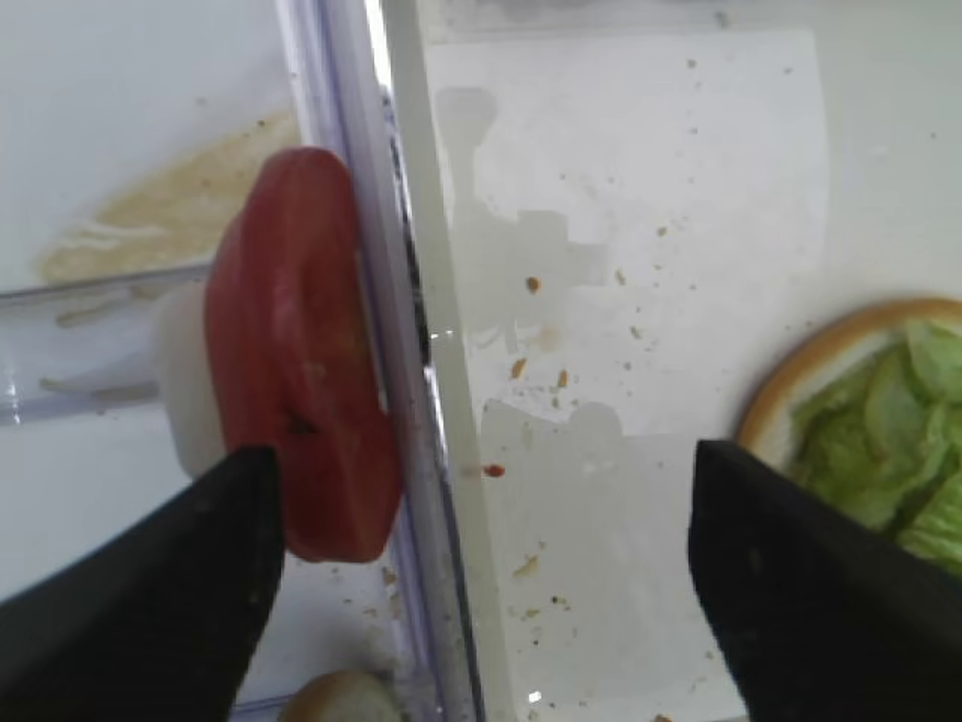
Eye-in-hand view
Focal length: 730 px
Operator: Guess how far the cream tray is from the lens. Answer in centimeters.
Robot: 19.6
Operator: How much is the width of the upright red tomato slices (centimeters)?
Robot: 3.4
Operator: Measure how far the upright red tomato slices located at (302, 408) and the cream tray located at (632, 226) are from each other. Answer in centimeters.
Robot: 10.2
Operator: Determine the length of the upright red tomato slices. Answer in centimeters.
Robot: 8.1
